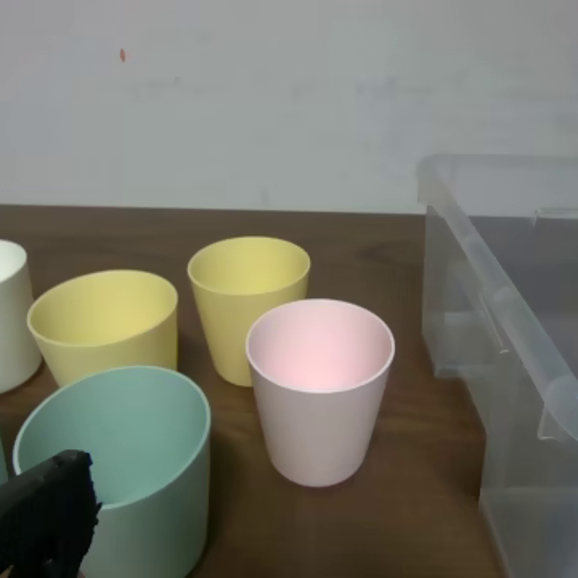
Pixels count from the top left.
<question>Is the measured width of the pink cup at (320, 339) below 20 centimetres?</question>
<answer>yep</answer>
<question>The pink cup at (320, 339) is where the mint cup at (130, 416) has to end up. Which way does it move, left or right?</question>
<answer>right</answer>
